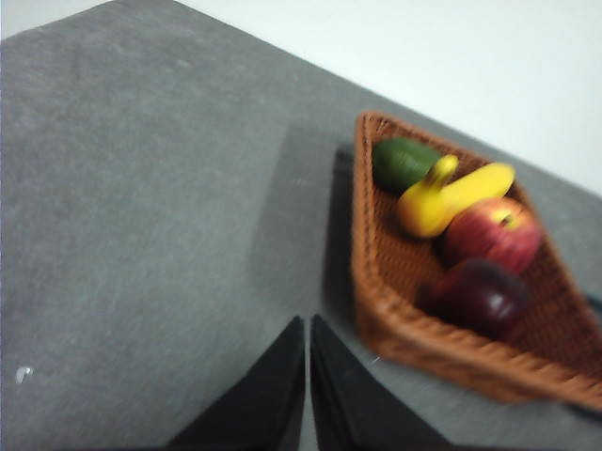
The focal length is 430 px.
Is moving up or moving down in the wrist cam view what aims the gripper at the wicker basket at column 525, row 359? Tell me briefly.
Answer:
Down.
Left or right: which way must the jaws travel to line up with the wicker basket? Tell me briefly.
Answer:
Right for the wicker basket.
From the tips of the fingers, how far forward along the approach axis is the apple at column 496, row 229? Round it. Tell me briefly.
Answer:
21 centimeters ahead.
How far away along the pointing direction is the green fruit from the gripper fingertips? Round it. Tell me briefly.
Answer:
About 31 centimeters, forward only.
Measured only along the gripper's pointing direction, how far away from the fingertips is the wicker basket? Round it. Tell me briefly.
Answer:
Around 10 centimeters to go.
Operator check: the green fruit left or right of TCP? Tell me briefly.
Answer:
Right, no doubt.
